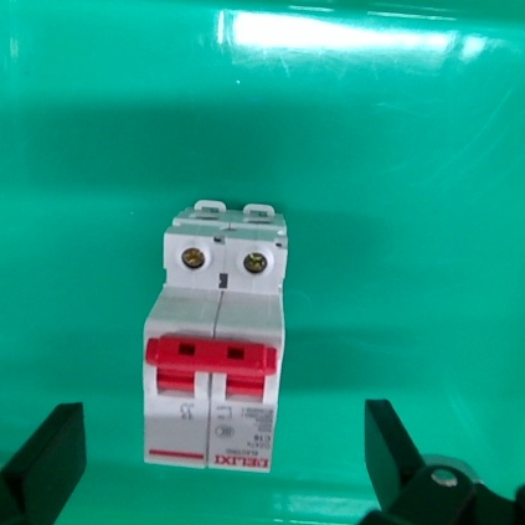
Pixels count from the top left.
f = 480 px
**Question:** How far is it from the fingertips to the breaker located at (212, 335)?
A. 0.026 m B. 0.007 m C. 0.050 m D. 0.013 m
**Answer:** C.

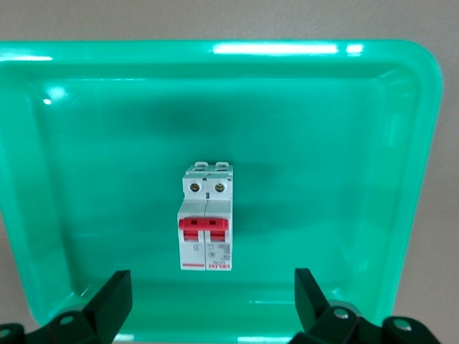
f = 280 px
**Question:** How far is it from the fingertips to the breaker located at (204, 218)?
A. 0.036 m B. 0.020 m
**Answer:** A.

